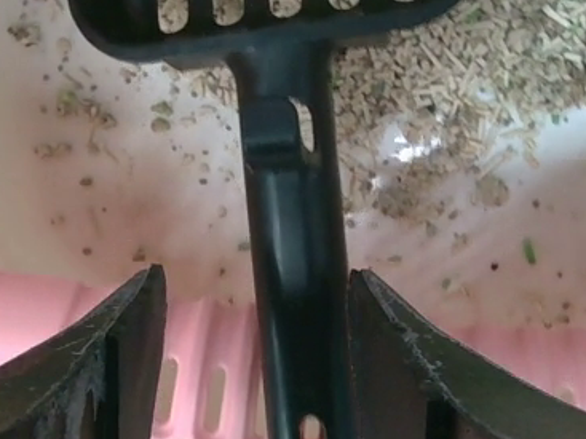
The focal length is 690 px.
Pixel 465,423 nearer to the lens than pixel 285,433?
Yes
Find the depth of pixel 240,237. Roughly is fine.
The depth is 244 mm.
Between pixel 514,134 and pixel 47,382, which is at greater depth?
Pixel 514,134 is deeper.
